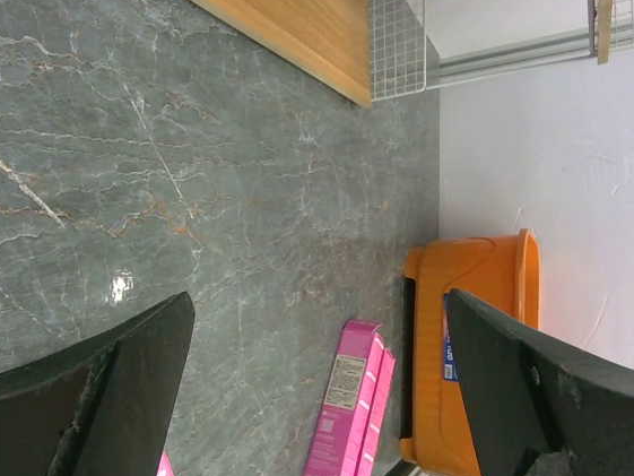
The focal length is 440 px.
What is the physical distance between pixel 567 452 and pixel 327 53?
1.408 feet

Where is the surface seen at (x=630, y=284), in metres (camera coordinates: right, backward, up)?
(0.518, -0.715, -0.077)

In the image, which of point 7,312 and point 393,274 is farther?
point 393,274

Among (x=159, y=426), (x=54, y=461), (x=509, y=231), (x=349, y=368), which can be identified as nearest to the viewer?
(x=54, y=461)

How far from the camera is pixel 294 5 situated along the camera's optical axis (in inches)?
15.44

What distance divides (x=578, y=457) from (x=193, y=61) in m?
0.313

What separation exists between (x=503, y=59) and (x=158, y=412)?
35.18 inches

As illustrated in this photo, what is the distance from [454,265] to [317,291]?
0.260 metres

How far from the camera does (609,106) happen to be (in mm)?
745

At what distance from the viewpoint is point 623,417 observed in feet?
0.200

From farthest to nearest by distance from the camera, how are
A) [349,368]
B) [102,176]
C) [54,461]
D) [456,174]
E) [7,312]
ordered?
1. [456,174]
2. [349,368]
3. [102,176]
4. [7,312]
5. [54,461]

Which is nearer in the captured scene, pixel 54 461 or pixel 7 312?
pixel 54 461

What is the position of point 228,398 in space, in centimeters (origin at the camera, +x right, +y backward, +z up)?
(-6.6, -33.1, -12.1)

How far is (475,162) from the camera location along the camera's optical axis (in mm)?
852

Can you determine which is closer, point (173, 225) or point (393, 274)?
point (173, 225)

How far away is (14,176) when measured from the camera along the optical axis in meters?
0.209

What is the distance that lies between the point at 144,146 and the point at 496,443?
24.7cm

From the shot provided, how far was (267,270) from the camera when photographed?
0.375 meters

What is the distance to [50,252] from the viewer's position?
0.222 meters

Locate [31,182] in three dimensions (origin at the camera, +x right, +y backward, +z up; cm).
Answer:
(-13.9, -21.6, 2.7)

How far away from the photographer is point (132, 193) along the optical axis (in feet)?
0.868

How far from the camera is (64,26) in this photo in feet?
0.760

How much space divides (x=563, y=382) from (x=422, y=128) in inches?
28.22
